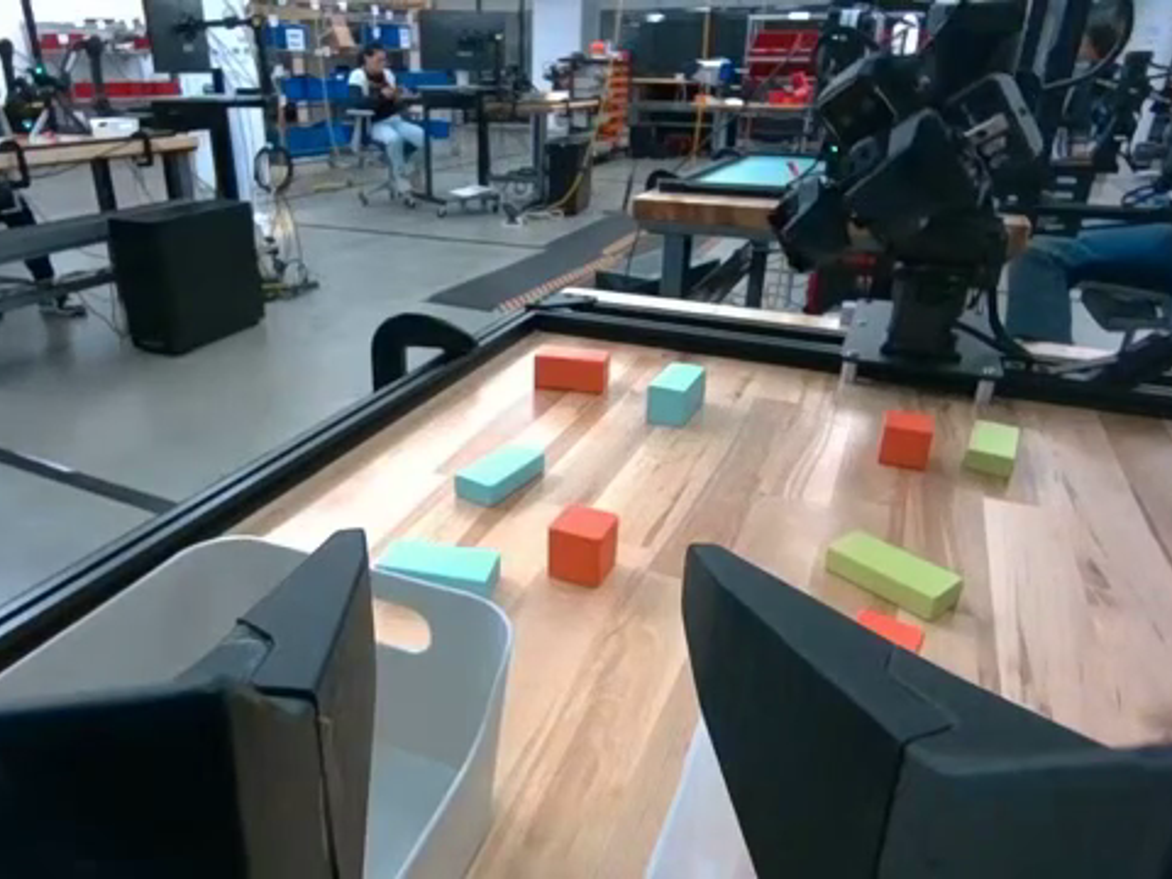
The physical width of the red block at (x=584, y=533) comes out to 3 cm.
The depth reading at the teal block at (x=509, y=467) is 51 cm.
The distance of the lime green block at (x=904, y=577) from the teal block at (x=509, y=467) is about 24 cm.
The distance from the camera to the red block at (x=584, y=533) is 41 cm.
